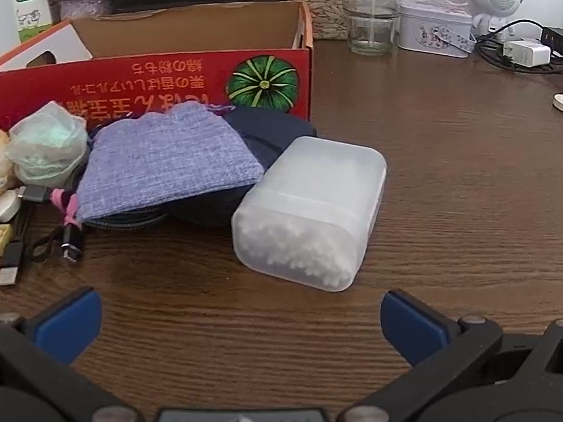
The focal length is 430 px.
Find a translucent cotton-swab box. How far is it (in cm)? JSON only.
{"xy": [311, 212], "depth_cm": 19.6}
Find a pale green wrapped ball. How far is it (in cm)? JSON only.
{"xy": [45, 142], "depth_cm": 26.2}
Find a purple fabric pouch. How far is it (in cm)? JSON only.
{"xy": [172, 164], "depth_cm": 22.6}
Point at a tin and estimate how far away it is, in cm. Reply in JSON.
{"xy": [435, 29], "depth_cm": 51.8}
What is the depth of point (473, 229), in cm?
23.8
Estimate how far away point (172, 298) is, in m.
0.21
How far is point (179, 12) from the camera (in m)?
0.52
